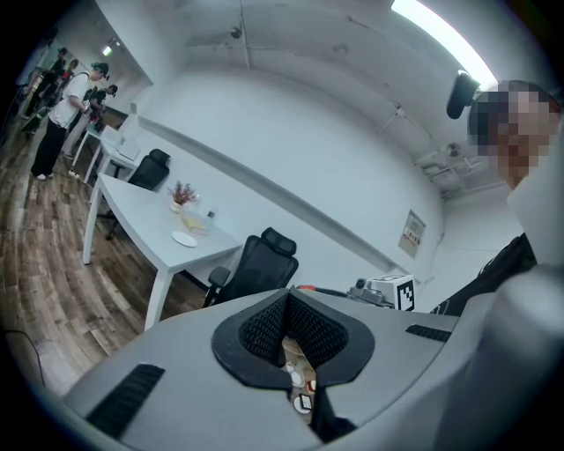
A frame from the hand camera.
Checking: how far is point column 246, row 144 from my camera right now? 1.31 meters
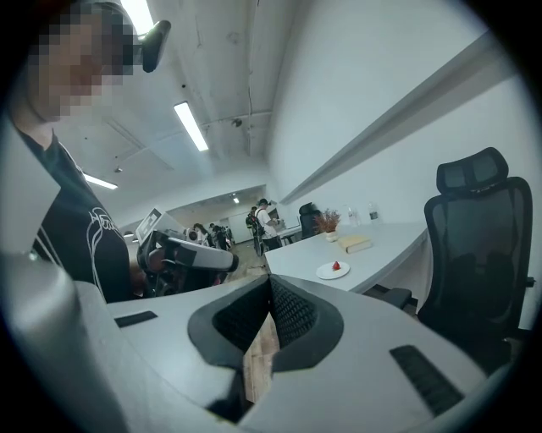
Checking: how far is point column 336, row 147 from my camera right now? 1.02 meters
